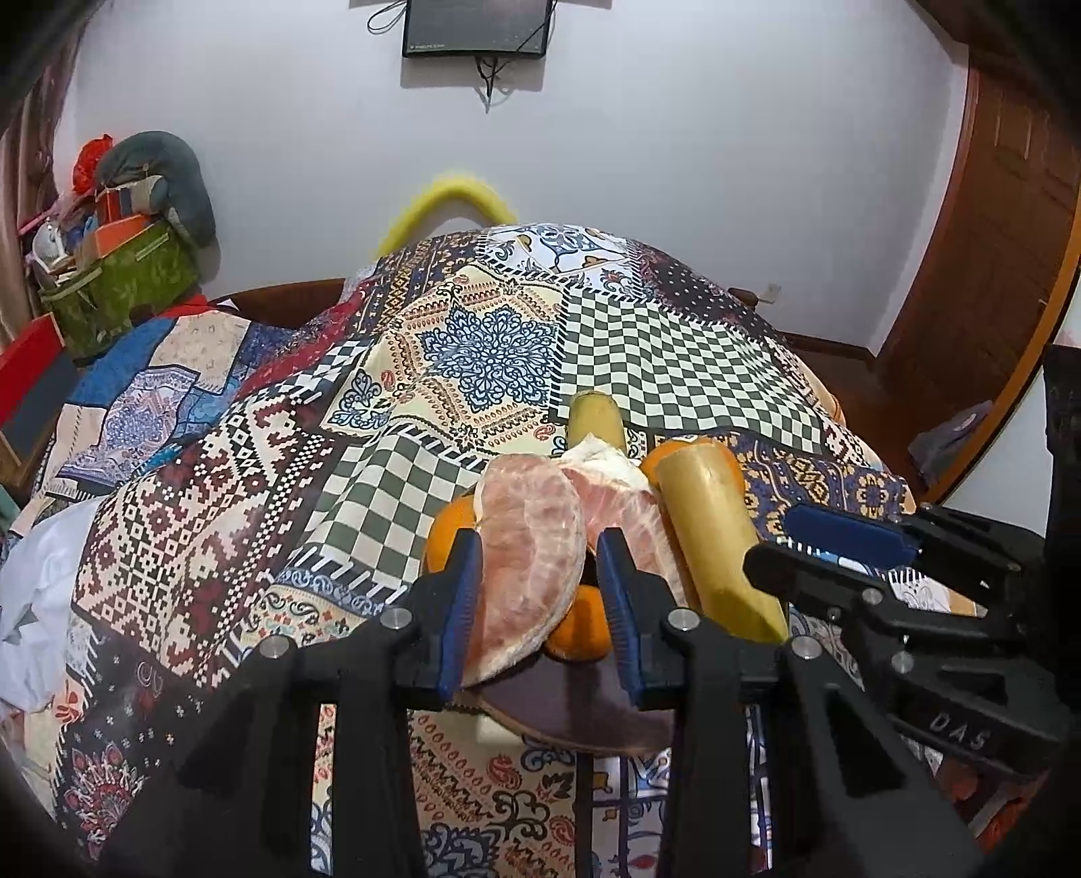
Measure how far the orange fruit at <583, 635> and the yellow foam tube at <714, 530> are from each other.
7 centimeters
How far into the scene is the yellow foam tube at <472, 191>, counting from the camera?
109 centimeters
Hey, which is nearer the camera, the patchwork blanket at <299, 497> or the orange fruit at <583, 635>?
the orange fruit
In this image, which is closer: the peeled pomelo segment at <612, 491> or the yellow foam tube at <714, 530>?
the yellow foam tube
